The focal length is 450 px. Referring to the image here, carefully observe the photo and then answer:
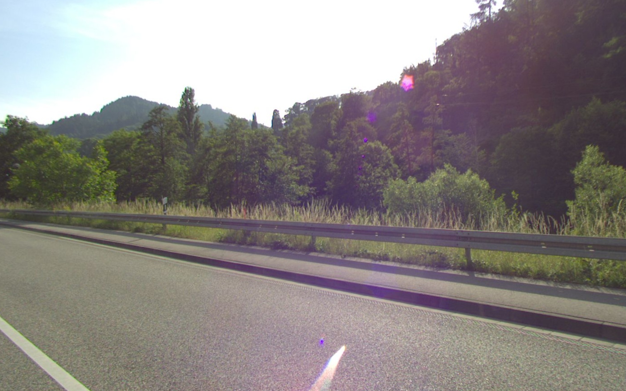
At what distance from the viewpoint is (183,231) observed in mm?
15221

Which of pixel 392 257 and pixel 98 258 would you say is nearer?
pixel 392 257

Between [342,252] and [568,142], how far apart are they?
5993 cm

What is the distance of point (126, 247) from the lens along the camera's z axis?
45.9 ft

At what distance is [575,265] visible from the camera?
634cm

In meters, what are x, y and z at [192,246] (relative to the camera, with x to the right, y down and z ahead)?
(-3.30, 1.36, 12.71)

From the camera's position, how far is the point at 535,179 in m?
61.9

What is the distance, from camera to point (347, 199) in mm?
78895

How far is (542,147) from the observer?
63824mm

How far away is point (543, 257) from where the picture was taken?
6.74 m

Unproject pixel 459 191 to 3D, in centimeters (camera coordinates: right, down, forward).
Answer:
(821, -24, 2458)

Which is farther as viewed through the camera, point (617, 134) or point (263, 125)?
point (617, 134)

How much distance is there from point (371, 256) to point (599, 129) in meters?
59.0

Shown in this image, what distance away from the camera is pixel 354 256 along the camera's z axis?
9.07 m

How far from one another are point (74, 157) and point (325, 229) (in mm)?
28404

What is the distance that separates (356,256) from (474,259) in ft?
8.06

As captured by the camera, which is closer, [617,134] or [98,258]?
[98,258]

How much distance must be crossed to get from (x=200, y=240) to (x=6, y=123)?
41883 millimetres

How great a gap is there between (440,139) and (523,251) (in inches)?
2787

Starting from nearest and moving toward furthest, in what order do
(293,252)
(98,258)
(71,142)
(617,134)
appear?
(293,252), (98,258), (71,142), (617,134)

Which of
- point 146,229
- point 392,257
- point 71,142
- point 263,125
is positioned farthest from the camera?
point 263,125

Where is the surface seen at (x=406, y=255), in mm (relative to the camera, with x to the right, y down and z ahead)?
(1771, 1121, 8409)

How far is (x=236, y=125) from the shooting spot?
4187cm
